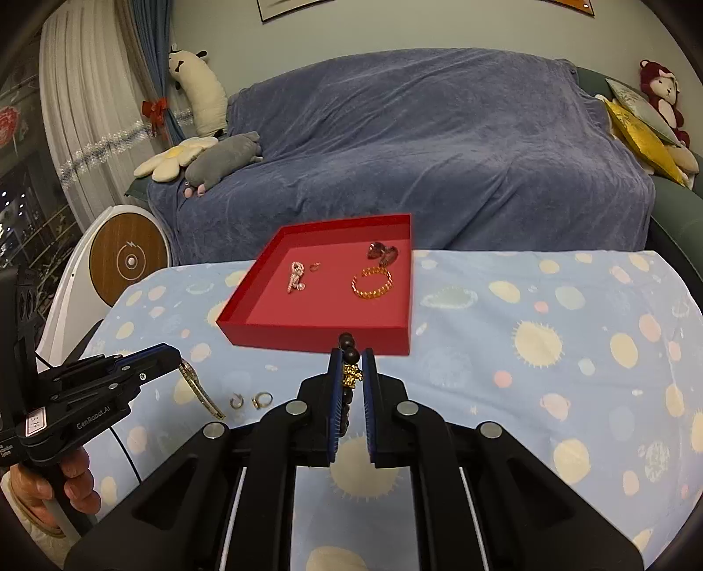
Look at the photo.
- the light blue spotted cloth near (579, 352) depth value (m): 0.224
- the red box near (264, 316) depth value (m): 0.384
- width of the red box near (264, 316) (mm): 250
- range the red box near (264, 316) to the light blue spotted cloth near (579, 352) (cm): 42.6
